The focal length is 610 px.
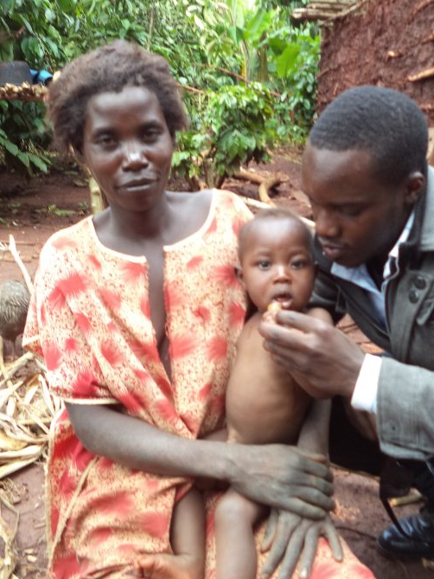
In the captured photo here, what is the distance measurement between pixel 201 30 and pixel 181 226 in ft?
31.4

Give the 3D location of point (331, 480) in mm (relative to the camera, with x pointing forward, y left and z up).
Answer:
(1645, -302, -498)

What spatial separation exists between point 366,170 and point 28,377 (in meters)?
2.71

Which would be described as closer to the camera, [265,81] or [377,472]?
[377,472]

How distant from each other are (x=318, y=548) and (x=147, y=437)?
502mm

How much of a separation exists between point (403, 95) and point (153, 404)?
1.05 meters

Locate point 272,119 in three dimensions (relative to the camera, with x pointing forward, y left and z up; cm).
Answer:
(837, -78, 238)

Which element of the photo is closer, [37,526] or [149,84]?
[149,84]

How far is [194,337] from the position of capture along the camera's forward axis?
1.73 meters

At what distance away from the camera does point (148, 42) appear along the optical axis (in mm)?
8101

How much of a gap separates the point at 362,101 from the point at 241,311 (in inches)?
27.0

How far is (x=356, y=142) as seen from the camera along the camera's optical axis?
1424 millimetres

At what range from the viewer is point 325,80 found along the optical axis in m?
9.96

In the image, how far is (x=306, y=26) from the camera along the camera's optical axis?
1300cm

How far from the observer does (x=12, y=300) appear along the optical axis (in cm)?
374

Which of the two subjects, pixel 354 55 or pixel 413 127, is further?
pixel 354 55

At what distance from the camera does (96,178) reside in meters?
1.72

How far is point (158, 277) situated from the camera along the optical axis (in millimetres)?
1741

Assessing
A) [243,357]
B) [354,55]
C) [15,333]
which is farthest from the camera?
[354,55]

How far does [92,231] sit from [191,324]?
38 cm

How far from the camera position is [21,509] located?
2.60m

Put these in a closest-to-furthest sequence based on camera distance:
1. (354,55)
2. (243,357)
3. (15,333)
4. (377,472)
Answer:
(243,357)
(377,472)
(15,333)
(354,55)

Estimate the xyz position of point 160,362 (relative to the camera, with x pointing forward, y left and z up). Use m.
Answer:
(1.70, 0.15, -0.19)
